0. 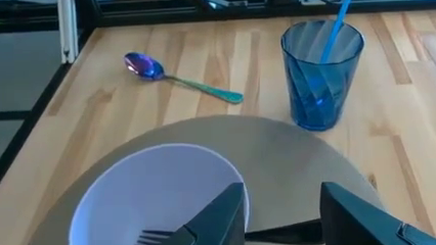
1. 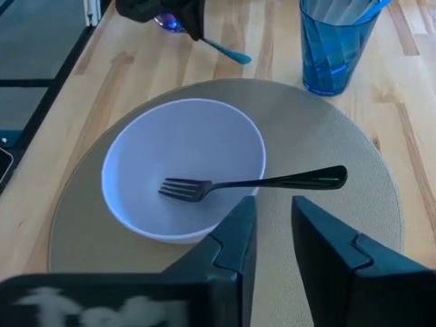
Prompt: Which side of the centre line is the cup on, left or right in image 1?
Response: right

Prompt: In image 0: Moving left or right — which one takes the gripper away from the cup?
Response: left

